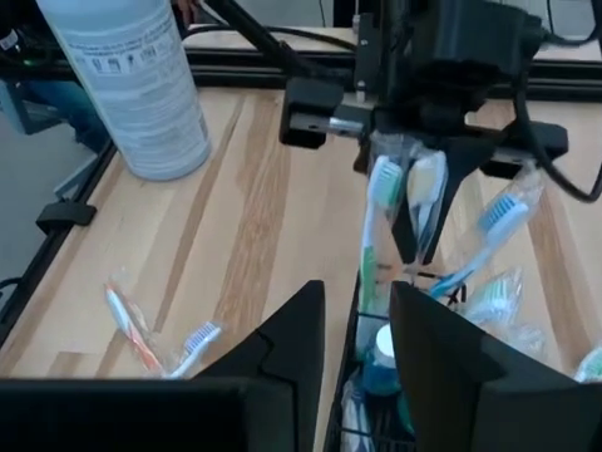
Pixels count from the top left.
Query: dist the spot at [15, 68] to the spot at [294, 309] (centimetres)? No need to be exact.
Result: 75cm
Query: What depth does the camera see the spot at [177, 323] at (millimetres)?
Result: 384mm
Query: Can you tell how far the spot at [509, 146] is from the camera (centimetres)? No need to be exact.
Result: 26cm
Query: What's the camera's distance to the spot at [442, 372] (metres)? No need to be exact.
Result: 0.07m
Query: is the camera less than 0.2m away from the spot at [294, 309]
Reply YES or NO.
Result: YES
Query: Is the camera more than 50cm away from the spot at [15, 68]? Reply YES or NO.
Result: YES
